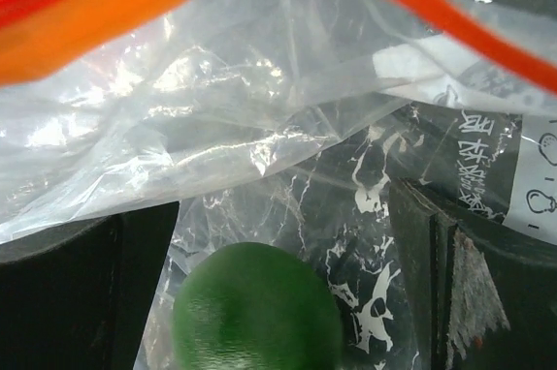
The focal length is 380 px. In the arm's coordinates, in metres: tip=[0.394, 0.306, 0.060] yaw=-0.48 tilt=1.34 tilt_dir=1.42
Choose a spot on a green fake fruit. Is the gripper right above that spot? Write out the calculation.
Green fake fruit: at (254, 312)
Where the gripper would land: (360, 193)
Error right in the picture ≈ -0.010 m
Error up in the picture ≈ -0.047 m
Picture right, in the arm's axes = (cos(yaw), sin(yaw)) = (cos(-0.48), sin(-0.48)) = (0.887, -0.462)
Picture up, in the arm's axes = (-sin(yaw), cos(yaw)) = (0.462, 0.887)
Move = error right * picture right + error up * picture up = -0.010 * (0.887, -0.462) + (-0.047) * (0.462, 0.887) = (-0.031, -0.037) m
Target = tip + move = (0.394, 0.306) + (-0.031, -0.037) = (0.363, 0.269) m
Distance to move = sqrt((-0.031)^2 + (-0.037)^2) = 0.048 m
Lined up (within 0.02 m)? 0.048 >= 0.02, so no
